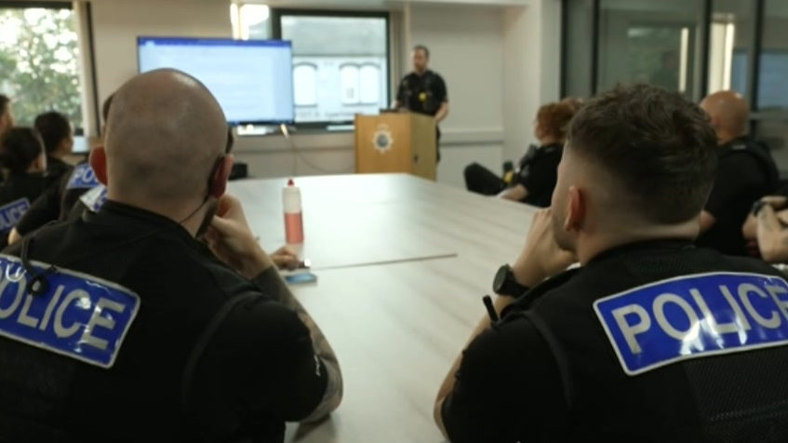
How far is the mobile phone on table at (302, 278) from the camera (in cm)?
198.8
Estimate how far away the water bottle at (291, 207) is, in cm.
250.8
